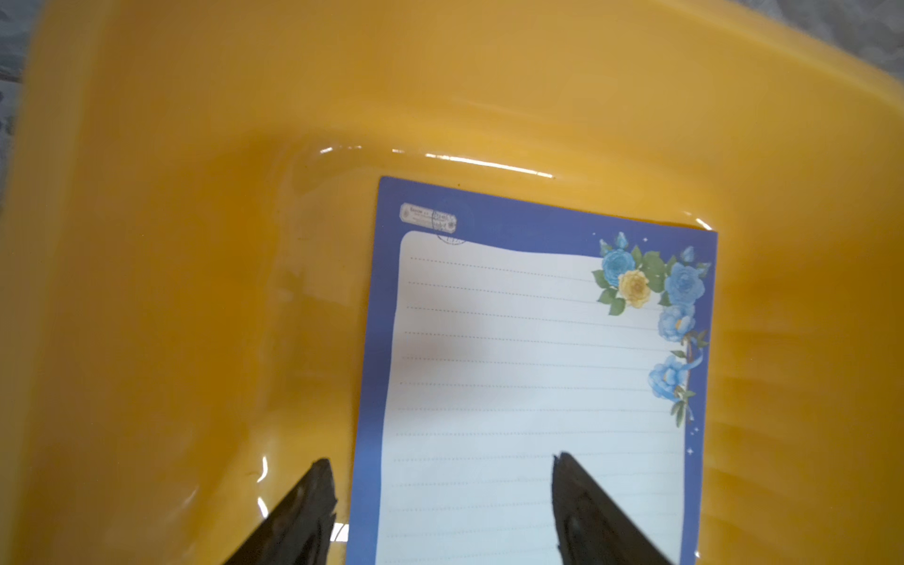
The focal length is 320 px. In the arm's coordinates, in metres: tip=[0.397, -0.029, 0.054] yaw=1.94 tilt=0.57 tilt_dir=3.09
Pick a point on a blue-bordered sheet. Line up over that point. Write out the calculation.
Blue-bordered sheet: pixel (541, 312)
Going straight down, the gripper lands at: (426, 432)
Offset right in the picture ≈ 0.049 m
Offset up in the picture ≈ 0.042 m
Picture right, in the arm's axes = (cos(yaw), sin(yaw)) = (cos(1.94), sin(1.94)) = (-0.361, 0.933)
Picture up, in the arm's axes = (-sin(yaw), cos(yaw)) = (-0.933, -0.361)
Move = offset right × picture right + offset up × picture up = 0.049 × (-0.361, 0.933) + 0.042 × (-0.933, -0.361) = (-0.057, 0.031) m
New position = tip + move = (0.397, -0.029) + (-0.057, 0.031) = (0.340, 0.002) m
Length of the move = √((-0.057)² + 0.031²) = 0.065 m
Already lined up (within 0.02 m)? 0.065 ≥ 0.02, so no
